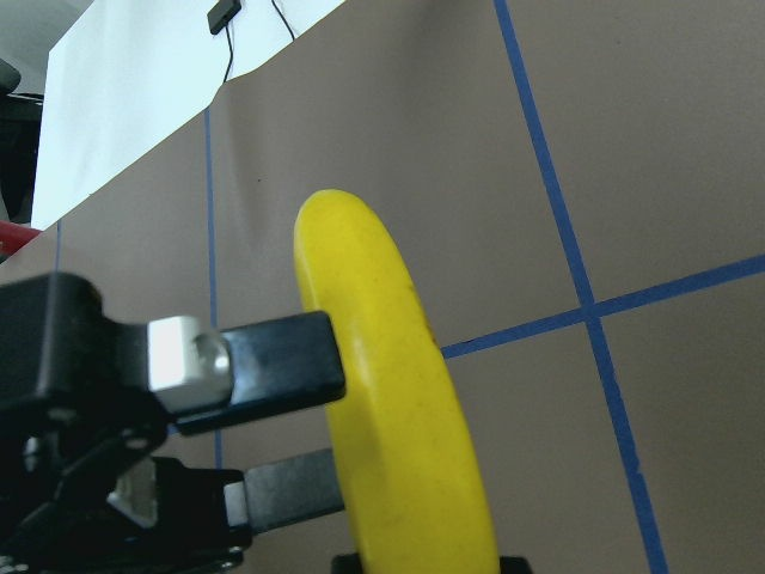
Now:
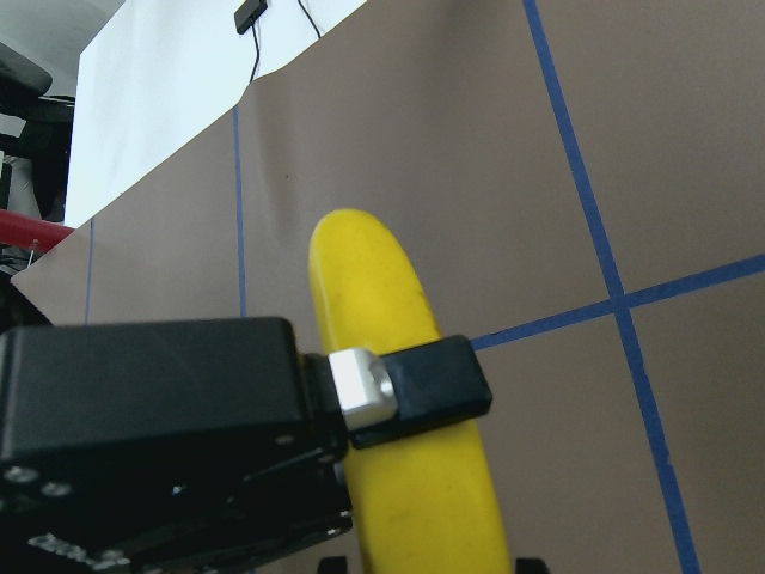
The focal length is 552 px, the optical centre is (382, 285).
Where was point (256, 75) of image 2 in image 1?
[229, 77]
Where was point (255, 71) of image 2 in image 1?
[228, 72]
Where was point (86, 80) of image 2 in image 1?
[55, 79]
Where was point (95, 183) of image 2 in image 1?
[63, 184]
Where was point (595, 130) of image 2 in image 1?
[567, 139]
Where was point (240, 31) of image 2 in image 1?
[214, 32]
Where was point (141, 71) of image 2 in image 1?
[112, 70]
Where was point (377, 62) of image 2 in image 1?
[350, 66]
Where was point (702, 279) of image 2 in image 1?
[671, 288]
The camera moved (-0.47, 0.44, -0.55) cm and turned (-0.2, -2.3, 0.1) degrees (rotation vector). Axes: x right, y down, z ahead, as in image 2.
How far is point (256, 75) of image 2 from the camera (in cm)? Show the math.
Same point in image 1: (229, 77)
Lens distortion: small
With the camera's turn undone = (229, 77) rotated by (0.2, 2.3, -0.1) degrees = (252, 77)
Disparity in x = 252 - 256 = -4 px, too small to triangulate
Depth by eye ~ 90.7 cm
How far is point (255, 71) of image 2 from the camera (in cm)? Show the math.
Same point in image 1: (228, 72)
Lens distortion: small
With the camera's turn undone = (228, 72) rotated by (0.2, 2.3, -0.1) degrees = (251, 72)
Disparity in x = 251 - 255 = -4 px, too small to triangulate
Depth by eye ~ 91.2 cm
